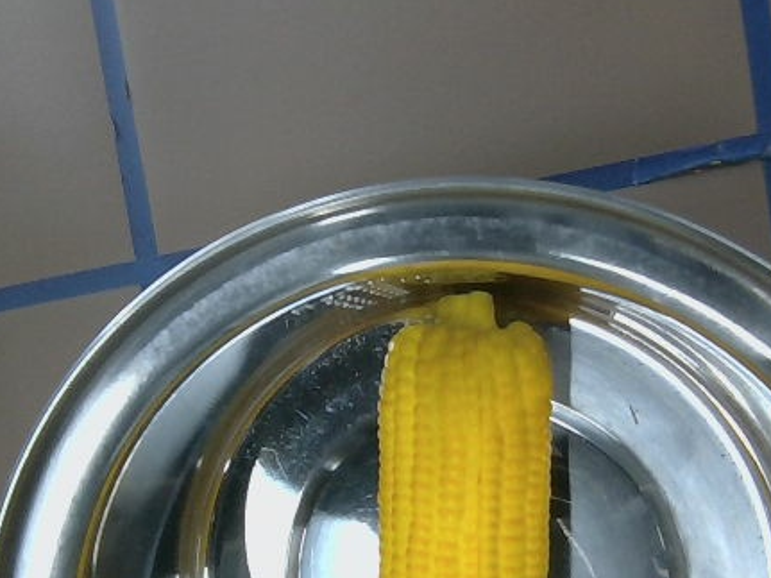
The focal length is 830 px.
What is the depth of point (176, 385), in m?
0.217
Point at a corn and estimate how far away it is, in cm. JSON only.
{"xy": [465, 394], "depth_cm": 22.3}
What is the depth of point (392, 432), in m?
0.230
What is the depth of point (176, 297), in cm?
20.4
